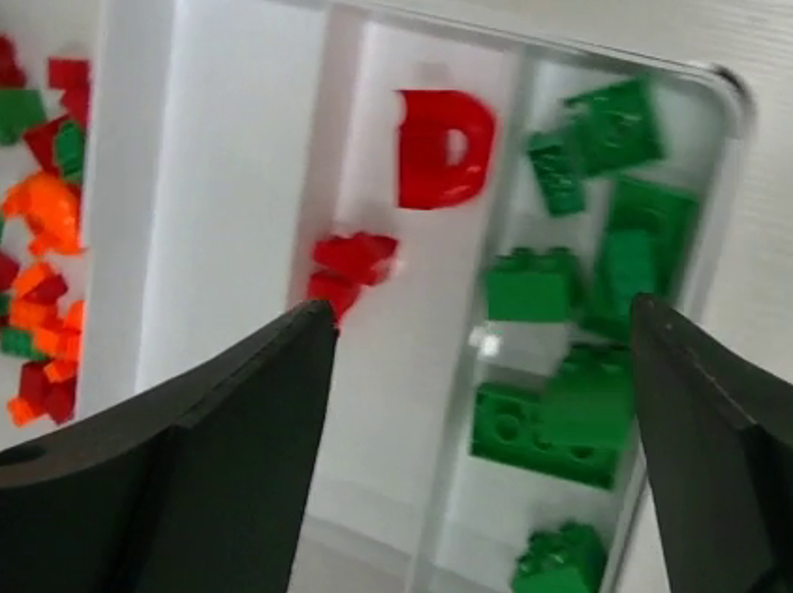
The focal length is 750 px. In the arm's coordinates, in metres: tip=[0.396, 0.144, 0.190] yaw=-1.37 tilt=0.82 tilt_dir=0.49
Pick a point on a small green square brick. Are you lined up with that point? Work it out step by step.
Small green square brick: at (619, 136)
Going straight down, the gripper lands at: (602, 232)
Error right in the picture ≈ 0.007 m
Error up in the picture ≈ 0.035 m
Picture right, in the arm's axes = (cos(yaw), sin(yaw)) = (cos(-1.37), sin(-1.37)) = (0.199, -0.980)
Picture up, in the arm's axes = (-sin(yaw), cos(yaw)) = (0.980, 0.199)
Move = error right × picture right + error up × picture up = 0.007 × (0.199, -0.980) + 0.035 × (0.980, 0.199) = (0.036, 0.000) m
Goal = tip + move = (0.396, 0.144) + (0.036, 0.000) = (0.432, 0.144) m
Length of the move = √(0.036² + 0.000²) = 0.036 m
Lined up (within 0.02 m)? 0.036 ≥ 0.02, so no
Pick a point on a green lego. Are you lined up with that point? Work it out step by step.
Green lego: at (560, 571)
Going straight down, the gripper lands at: (602, 232)
Error right in the picture ≈ -0.015 m
Error up in the picture ≈ -0.135 m
Picture right, in the arm's axes = (cos(yaw), sin(yaw)) = (cos(-1.37), sin(-1.37)) = (0.199, -0.980)
Picture up, in the arm's axes = (-sin(yaw), cos(yaw)) = (0.980, 0.199)
Move = error right × picture right + error up × picture up = -0.015 × (0.199, -0.980) + (-0.135) × (0.980, 0.199) = (-0.135, -0.012) m
Goal = tip + move = (0.396, 0.144) + (-0.135, -0.012) = (0.261, 0.132) m
Length of the move = √((-0.135)² + (-0.012)²) = 0.136 m
Lined up (within 0.02 m)? 0.136 ≥ 0.02, so no
